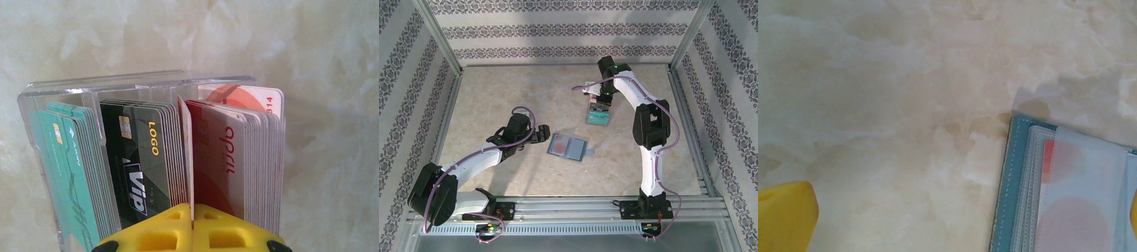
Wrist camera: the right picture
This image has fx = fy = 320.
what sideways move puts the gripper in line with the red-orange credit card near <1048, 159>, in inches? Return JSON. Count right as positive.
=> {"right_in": 1.8}
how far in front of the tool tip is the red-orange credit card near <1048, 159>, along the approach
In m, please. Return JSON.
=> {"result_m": 0.086}
